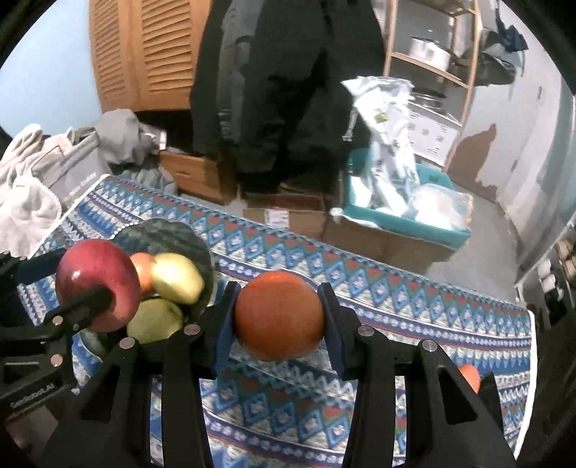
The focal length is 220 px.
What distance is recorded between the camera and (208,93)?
49.6 cm

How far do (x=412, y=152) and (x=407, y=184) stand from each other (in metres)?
0.151

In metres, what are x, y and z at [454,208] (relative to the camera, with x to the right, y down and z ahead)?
(0.435, -0.060, 0.419)

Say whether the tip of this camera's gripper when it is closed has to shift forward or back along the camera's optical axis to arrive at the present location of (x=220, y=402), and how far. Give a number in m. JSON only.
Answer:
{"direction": "forward", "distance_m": 0.049}

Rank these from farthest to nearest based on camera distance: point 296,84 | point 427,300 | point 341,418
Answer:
point 296,84, point 427,300, point 341,418

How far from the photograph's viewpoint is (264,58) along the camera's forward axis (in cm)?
37.3

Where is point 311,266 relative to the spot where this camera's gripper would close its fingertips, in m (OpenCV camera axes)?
(0.043, 0.010, 0.170)

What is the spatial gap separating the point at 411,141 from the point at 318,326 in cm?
71.3

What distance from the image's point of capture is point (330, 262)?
318 millimetres

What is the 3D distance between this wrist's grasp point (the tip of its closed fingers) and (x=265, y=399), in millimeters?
161

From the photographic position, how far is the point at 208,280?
0.890 feet

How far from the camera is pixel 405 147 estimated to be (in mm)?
512

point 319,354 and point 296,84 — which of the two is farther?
point 296,84

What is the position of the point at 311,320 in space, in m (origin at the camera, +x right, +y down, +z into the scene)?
(0.014, 0.037, 0.088)

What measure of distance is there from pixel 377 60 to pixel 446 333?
0.692 metres

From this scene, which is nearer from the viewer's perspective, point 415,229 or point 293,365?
point 293,365

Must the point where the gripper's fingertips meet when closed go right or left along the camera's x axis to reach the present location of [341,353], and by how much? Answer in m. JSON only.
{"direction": "right", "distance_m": 0.020}

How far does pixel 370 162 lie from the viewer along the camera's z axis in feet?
1.582

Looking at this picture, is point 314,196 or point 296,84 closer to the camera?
point 296,84

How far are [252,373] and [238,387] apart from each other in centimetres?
2.3

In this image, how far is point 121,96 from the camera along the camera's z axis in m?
0.662

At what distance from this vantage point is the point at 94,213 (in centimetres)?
38.8

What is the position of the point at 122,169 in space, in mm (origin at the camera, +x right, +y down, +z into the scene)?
(-613, -250, 694)

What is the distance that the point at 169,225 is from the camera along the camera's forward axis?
327 millimetres

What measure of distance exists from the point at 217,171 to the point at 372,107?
23.33 inches

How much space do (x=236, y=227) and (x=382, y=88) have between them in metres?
0.448

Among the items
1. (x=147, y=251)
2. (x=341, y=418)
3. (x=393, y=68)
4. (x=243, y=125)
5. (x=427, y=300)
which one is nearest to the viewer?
(x=341, y=418)
